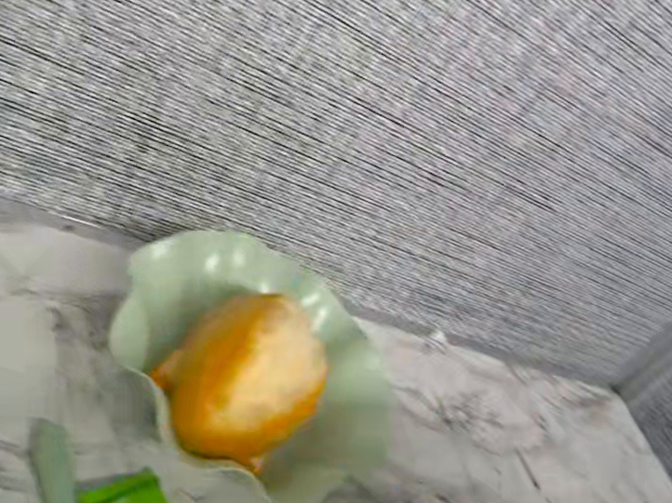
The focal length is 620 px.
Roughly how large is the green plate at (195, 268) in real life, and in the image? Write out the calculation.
Actual span ≈ 20.9 cm
Edges: (172, 236), (328, 491)
Span in pixels = √((328 - 172)² + (491 - 236)²) = 299 px
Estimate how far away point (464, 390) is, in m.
0.66
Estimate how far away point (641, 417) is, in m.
0.90
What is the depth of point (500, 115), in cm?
60.2
